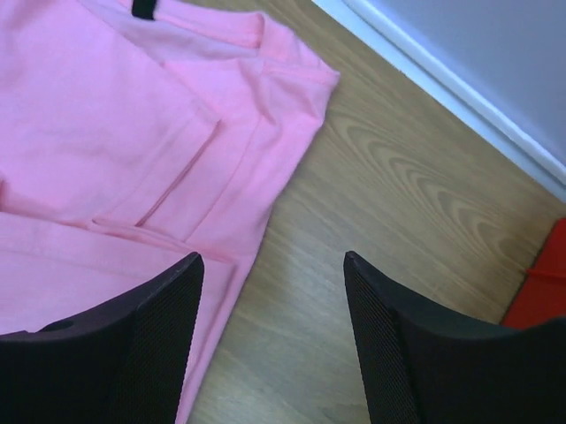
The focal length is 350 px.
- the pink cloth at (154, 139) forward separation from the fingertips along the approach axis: 10.9 centimetres
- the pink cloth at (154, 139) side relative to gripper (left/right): left
